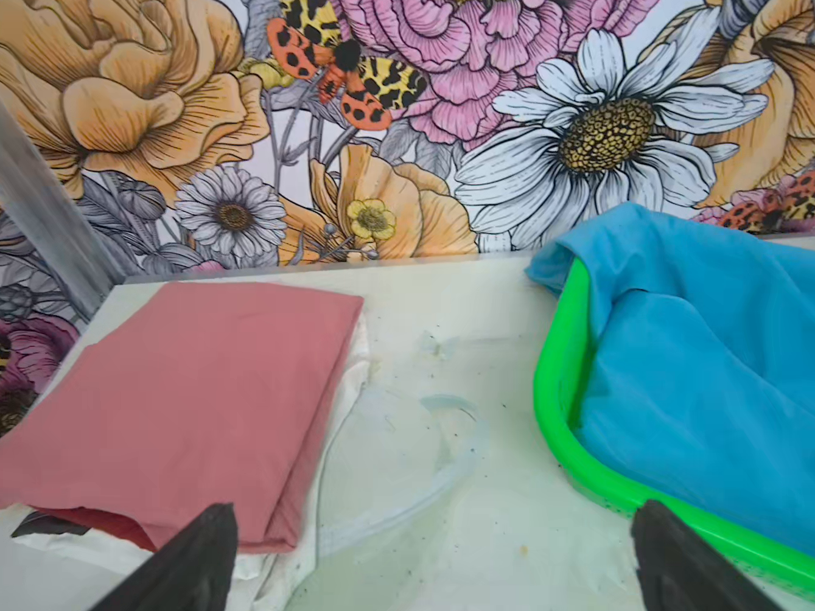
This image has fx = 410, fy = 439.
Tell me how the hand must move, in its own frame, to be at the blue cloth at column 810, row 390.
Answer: right by 12.7 inches, then down by 5.5 inches, then forward by 8.6 inches
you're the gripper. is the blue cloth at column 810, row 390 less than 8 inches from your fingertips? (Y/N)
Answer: N
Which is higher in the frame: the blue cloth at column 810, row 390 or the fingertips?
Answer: the blue cloth at column 810, row 390
